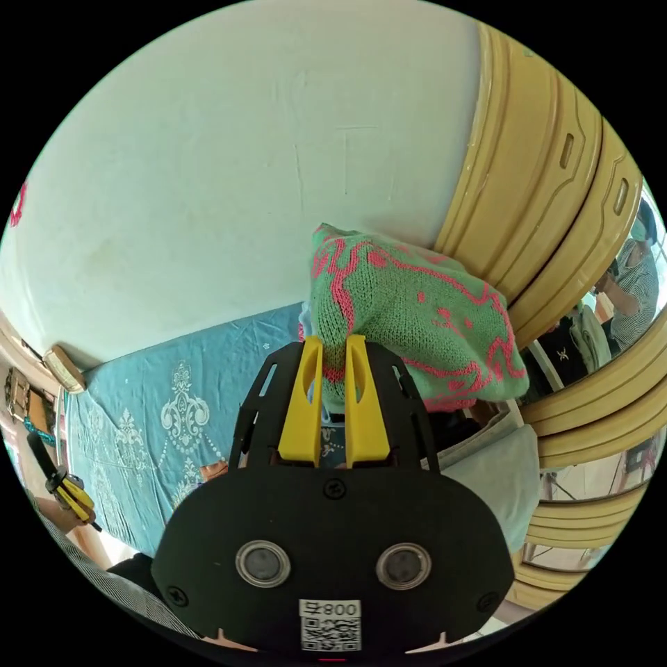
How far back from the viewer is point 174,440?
50.0cm

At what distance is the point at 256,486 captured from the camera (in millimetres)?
43

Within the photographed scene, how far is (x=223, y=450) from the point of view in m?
0.51

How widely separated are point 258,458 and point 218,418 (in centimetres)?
67.5

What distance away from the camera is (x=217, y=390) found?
2.012 ft

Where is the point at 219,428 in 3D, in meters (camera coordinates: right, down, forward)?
(-0.397, 0.303, 0.548)

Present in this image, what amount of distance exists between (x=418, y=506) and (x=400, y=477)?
0.034ft

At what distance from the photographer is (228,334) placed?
0.73 m

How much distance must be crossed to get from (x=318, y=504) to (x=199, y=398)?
0.77m

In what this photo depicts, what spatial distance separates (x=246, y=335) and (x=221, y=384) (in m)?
0.22

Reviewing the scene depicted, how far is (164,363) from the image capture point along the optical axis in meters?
0.65

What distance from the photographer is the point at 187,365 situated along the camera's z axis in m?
0.65

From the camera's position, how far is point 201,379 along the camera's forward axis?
24.74 inches

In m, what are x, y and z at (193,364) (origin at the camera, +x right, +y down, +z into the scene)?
(-0.576, 0.104, 0.656)

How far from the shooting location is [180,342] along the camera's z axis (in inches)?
27.58

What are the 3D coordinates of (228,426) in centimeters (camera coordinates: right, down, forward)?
(-36.0, 29.3, 55.6)
